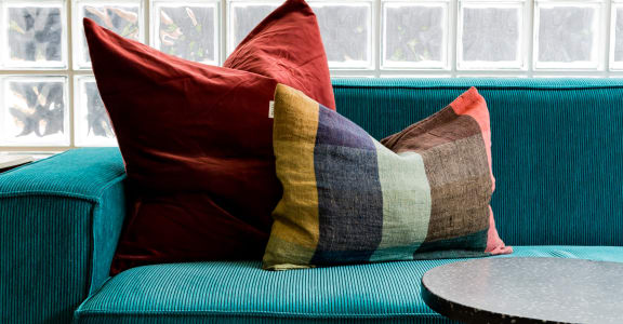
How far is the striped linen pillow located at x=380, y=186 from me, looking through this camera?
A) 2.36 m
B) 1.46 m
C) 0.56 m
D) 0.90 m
A

